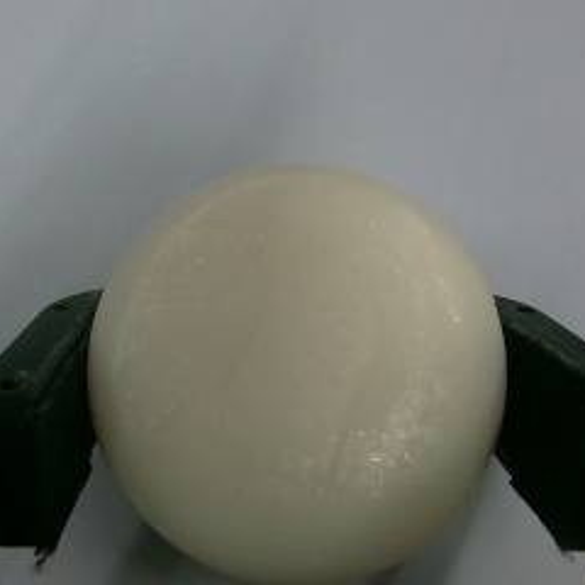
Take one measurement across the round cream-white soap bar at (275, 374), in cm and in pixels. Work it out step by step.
Actual span ≈ 5.9 cm
Edges: (88, 374), (503, 374)
Span in the image = 503 − 88 = 415 px
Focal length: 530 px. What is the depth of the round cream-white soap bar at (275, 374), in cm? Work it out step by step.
Depth = focal length × actual span / span in the image = 530 × 5.9 / 415 = 7.5 cm
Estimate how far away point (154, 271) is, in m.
0.076
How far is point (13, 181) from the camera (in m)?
0.126
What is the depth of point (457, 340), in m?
0.073
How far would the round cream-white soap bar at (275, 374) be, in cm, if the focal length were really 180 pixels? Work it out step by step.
Depth = focal length × actual span / span in the image = 180 × 5.9 / 415 = 2.6 cm
